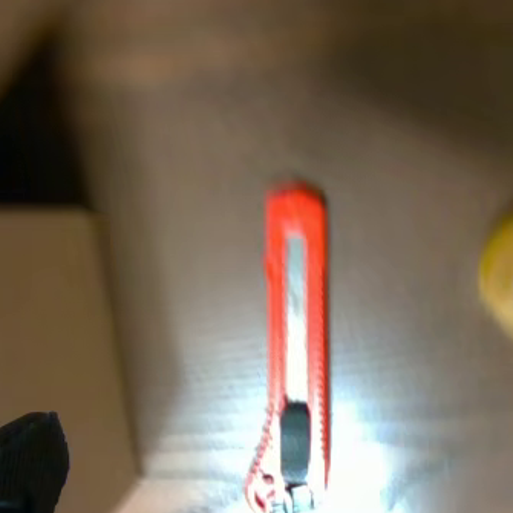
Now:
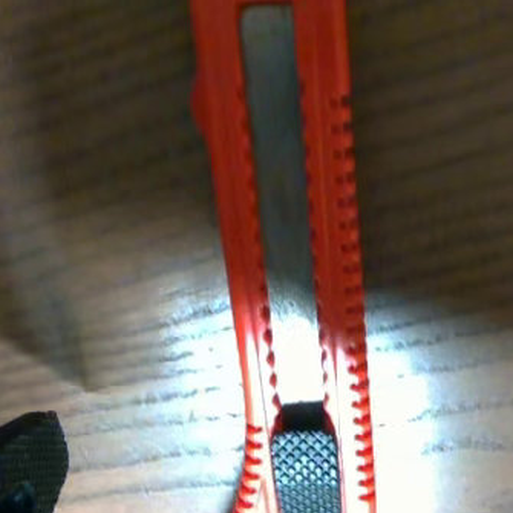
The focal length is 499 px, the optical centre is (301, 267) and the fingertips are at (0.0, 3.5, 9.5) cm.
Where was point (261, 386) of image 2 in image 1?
[278, 390]
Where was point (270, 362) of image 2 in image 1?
[283, 380]
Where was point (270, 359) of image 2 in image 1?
[283, 379]
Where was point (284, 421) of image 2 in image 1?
[286, 409]
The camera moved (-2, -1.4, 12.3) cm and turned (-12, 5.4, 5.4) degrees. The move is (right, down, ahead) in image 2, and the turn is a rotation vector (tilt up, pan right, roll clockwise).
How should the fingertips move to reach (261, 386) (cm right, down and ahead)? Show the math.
Same point in image 1: (278, 390)
Lens distortion: small
With the camera's turn undone = (278, 390) rotated by (12, -5.4, -5.4) degrees = (238, 287)
Disparity in y = 287 - 386 = -99 px
Pixels from centre = 287 - 267 = 20 px
Depth = (focal length * move down - pixels from centre * move ahead) / disparity = (499 * (-1.4) - 20 * 12.3) / (-99) = (-698.6 - 246) / (-99) = -944.6 / (-99) = 9.5 cm
Right of the camera = (x - centre x) * depth / focal length = (261 - 301) * 9.5 / 499 = -0.8 cm
Down from the camera = (y - centre y) * depth / focal length = (386 - 267) * 9.5 / 499 = 2.3 cm
From the fingertips = (right, down, depth) - fingertips = (-0.8, 2.3, 9.5) - (0.0, 3.5, 9.5) = (-0.8, -1.2, 0.0) cm
Between the fingers? maybe
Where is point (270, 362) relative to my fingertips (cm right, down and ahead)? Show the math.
Same point in image 1: (283, 380)
Lens distortion: small
With the camera's turn undone = (283, 380) rotated by (12, -5.4, -5.4) degrees = (242, 277)
Disparity in y = 277 - 362 = -85 px
Pixels from centre = 277 - 267 = 10 px
Depth = (focal length * move down - pixels from centre * move ahead) / disparity = (499 * (-1.4) - 10 * 12.3) / (-85) = (-698.6 - 123) / (-85) = -821.6 / (-85) = 9.7 cm
Right of the camera = (x - centre x) * depth / focal length = (270 - 301) * 9.7 / 499 = -0.6 cm
Down from the camera = (y - centre y) * depth / focal length = (362 - 267) * 9.7 / 499 = 1.8 cm
From the fingertips = (right, down, depth) - fingertips = (-0.6, 1.8, 9.7) - (0.0, 3.5, 9.5) = (-0.6, -1.7, 0.2) cm
Between the fingers? maybe
